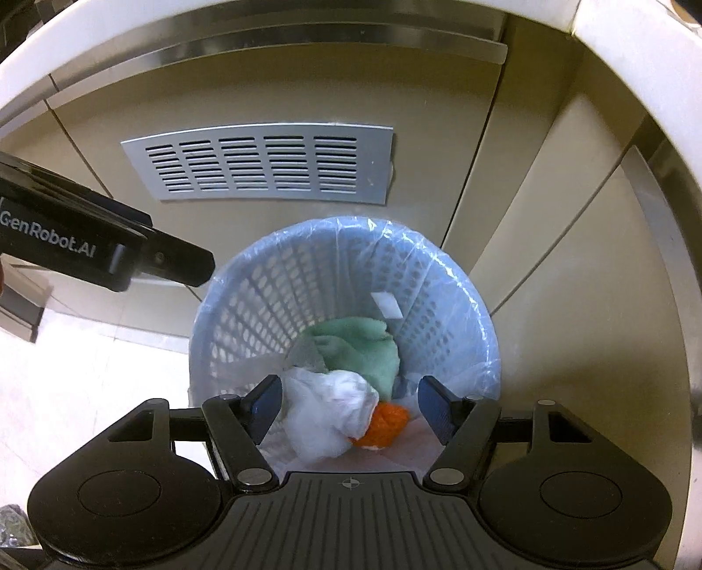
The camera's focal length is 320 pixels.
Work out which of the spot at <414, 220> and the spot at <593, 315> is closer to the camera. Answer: The spot at <593, 315>, it seems.
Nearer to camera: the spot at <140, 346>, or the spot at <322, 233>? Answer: The closer one is the spot at <322, 233>.
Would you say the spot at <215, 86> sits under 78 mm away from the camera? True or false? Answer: false
